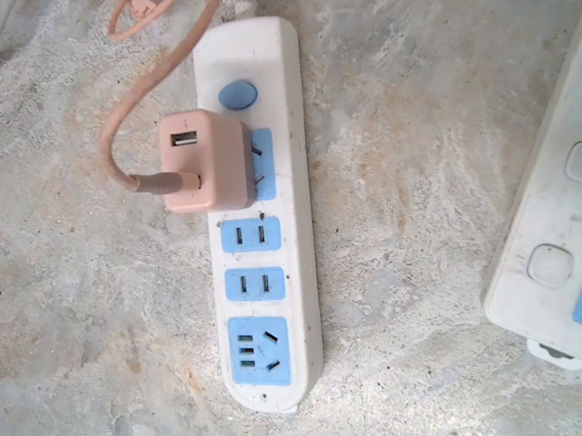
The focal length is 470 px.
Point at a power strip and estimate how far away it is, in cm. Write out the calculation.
Position in the image: (272, 229)
Opposite edges: (209, 220), (310, 211)
Apparent size = sqrt((310 - 209)^2 + (220 - 211)^2) = 101 px
Physical size: about 5.5 cm
Distance = focal length * physical size / apparent size = 470 * 5.5 / 101 = 25.6 cm
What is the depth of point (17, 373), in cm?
34.7
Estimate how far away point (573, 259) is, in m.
0.197
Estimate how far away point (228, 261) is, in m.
0.253
